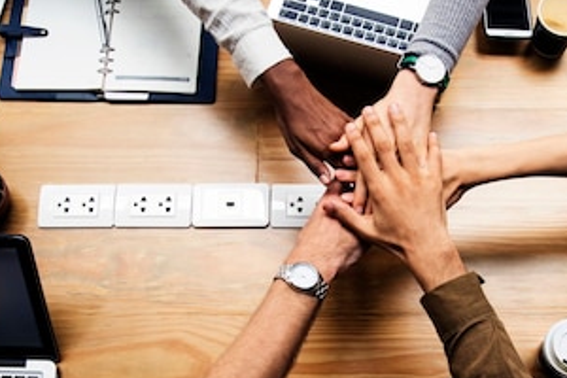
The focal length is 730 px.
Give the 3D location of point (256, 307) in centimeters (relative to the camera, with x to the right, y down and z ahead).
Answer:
(-5, 21, 127)

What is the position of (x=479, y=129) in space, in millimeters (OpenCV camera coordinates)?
(374, -112, 1384)

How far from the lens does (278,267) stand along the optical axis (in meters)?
1.30

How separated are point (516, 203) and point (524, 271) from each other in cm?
13

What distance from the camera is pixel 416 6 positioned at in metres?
1.34

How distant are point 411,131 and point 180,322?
0.53 meters

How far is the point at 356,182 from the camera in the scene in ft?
4.35

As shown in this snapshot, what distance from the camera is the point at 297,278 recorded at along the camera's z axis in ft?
3.82

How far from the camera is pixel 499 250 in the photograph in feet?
4.26

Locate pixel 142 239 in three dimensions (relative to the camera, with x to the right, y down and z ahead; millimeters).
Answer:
(-257, 94, 1348)

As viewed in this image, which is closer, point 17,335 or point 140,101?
point 17,335

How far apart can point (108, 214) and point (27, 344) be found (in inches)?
10.8

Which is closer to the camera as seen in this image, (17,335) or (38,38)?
(17,335)

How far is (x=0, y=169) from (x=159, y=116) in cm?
31

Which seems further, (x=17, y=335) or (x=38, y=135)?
(x=38, y=135)

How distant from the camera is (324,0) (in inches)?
52.5

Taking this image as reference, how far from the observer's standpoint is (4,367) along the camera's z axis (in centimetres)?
123

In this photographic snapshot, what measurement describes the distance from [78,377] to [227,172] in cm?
45

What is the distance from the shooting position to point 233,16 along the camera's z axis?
4.39 ft

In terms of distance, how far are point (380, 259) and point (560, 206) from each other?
35 centimetres

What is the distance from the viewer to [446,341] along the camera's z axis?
109cm
